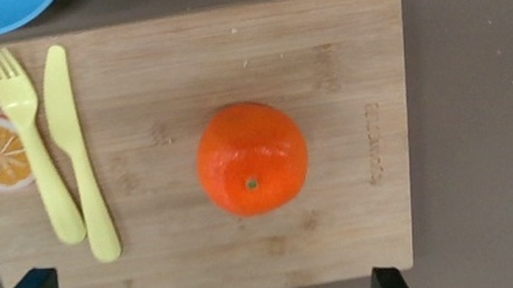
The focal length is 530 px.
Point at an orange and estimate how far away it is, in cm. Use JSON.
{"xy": [253, 156], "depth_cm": 33.0}
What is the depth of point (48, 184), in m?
0.382
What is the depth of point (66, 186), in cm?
38.8
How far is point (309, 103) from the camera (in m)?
0.380
